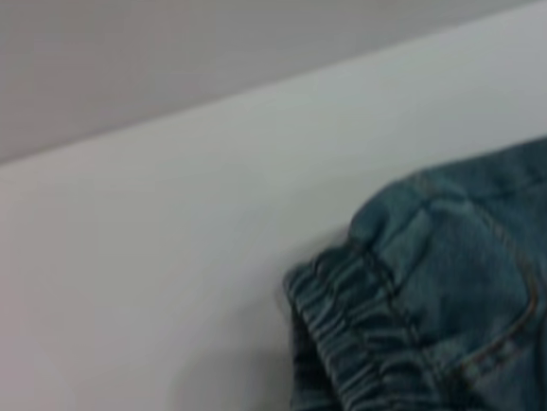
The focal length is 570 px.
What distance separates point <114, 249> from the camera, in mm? About 352 millimeters.
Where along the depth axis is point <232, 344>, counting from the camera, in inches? Point <232, 344> sits about 12.2 inches away.
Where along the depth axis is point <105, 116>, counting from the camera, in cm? 41.2 centimeters.
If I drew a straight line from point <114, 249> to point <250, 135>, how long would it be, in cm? Somewhere around 12.6 centimeters.
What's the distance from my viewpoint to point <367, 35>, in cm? Somewhere near 45.8 centimeters.
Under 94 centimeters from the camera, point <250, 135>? Yep.
